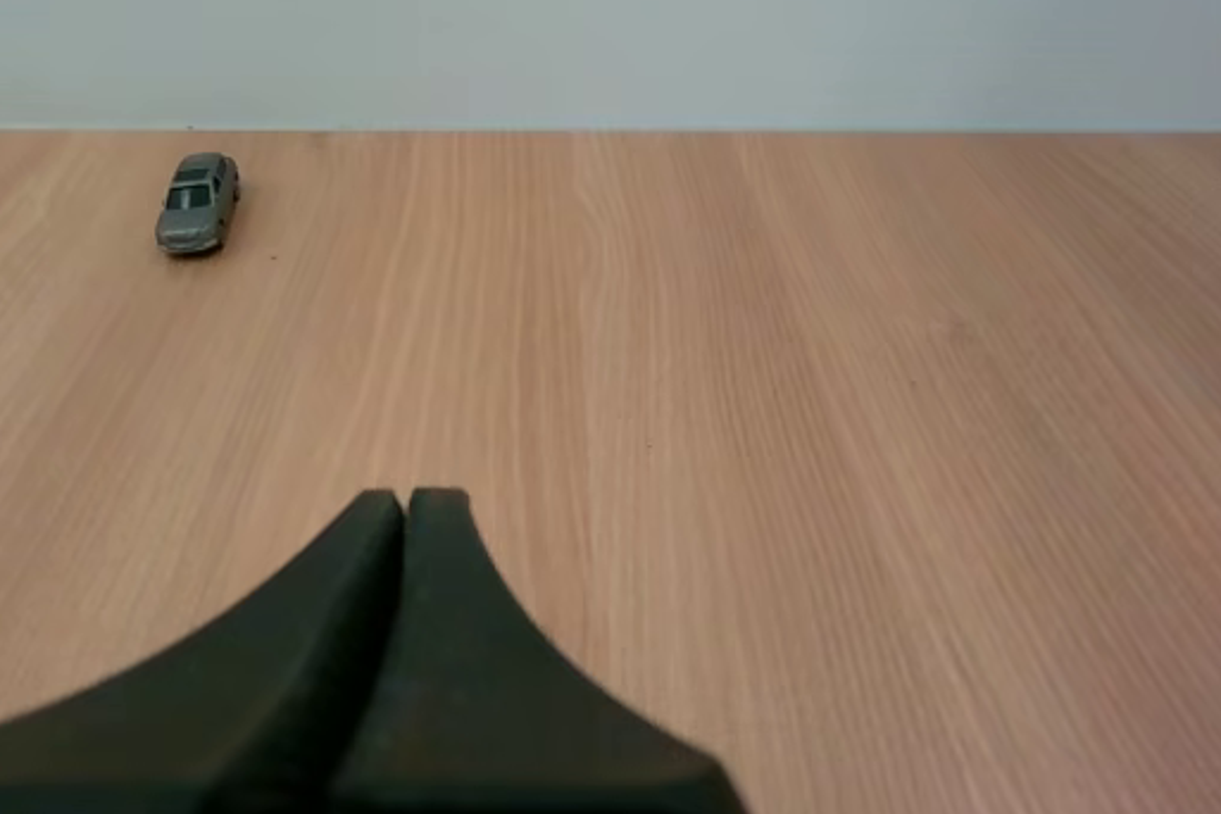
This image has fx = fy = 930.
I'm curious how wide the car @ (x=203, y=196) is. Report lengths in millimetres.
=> Something like 29 mm.
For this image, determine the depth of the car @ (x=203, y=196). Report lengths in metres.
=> Close to 0.398 m.
